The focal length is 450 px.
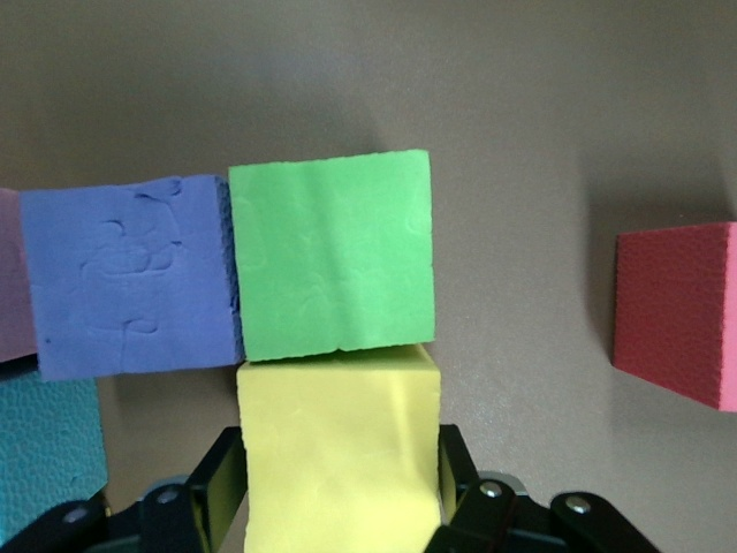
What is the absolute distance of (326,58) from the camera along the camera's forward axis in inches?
7.58

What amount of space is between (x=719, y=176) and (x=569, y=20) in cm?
9.7

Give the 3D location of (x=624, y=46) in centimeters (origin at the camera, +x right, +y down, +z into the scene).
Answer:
(11.2, -10.3, 19.5)

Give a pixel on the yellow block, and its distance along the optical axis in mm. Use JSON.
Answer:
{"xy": [340, 442], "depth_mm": 139}

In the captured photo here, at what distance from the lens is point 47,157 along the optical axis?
0.19 m

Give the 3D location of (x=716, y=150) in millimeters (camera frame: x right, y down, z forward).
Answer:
(155, -57, 198)

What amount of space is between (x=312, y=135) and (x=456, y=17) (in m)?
0.08

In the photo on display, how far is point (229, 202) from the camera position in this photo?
0.14m

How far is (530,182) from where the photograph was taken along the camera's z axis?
196 mm

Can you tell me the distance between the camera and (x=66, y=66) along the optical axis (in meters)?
0.19

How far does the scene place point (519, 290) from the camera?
0.648ft

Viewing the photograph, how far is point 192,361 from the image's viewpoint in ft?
0.45

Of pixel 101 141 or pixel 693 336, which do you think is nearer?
pixel 693 336

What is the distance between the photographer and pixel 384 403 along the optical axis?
0.455 feet

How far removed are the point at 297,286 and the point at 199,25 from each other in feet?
0.44

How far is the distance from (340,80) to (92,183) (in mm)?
117

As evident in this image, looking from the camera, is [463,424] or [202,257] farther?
[463,424]
